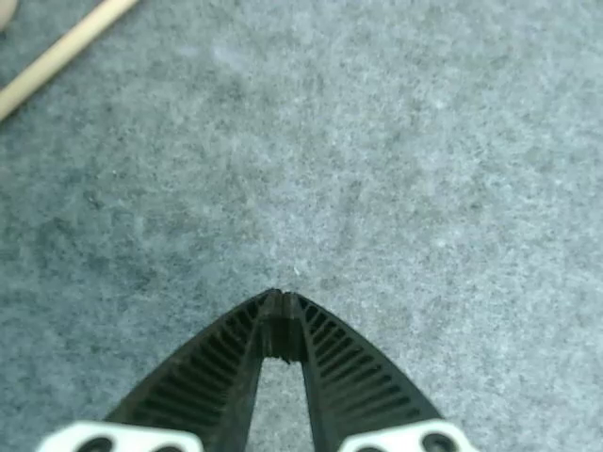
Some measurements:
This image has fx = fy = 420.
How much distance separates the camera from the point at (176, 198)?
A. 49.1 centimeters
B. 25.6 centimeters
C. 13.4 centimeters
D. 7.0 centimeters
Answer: C
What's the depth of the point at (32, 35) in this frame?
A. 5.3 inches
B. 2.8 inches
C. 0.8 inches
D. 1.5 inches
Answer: A
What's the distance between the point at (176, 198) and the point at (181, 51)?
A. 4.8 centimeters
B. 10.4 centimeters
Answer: A
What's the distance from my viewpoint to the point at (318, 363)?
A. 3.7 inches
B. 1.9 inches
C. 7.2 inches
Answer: A
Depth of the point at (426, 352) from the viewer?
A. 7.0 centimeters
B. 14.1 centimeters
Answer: B
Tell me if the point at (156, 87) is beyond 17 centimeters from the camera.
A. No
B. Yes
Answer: A
